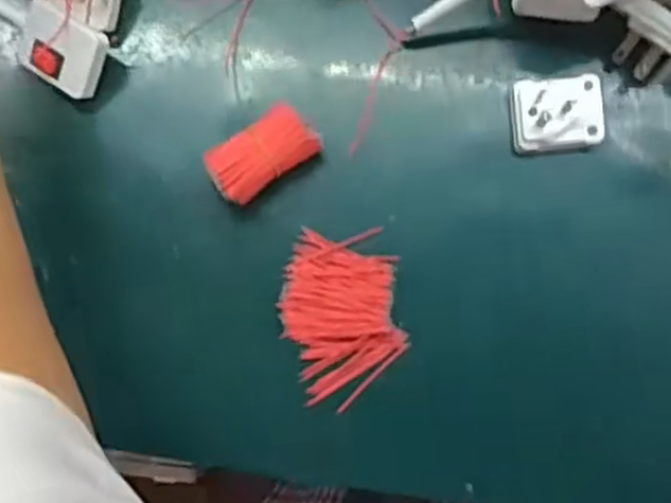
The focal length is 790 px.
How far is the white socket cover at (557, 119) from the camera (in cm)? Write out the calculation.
Opposite edges: (510, 114), (604, 114)
Real span ≈ 5.2 cm
Apparent span = 604 − 510 = 94 px
Depth = focal length × real span ÷ apparent span = 790 × 5.2 ÷ 94 = 43.7 cm
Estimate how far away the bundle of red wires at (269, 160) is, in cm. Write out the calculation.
Opposite edges: (215, 186), (306, 122)
Real span ≈ 6.1 cm
Apparent span = √((306 − 215)² + (186 − 122)²) = 111 px
Depth = focal length × real span ÷ apparent span = 790 × 6.1 ÷ 111 = 43.4 cm
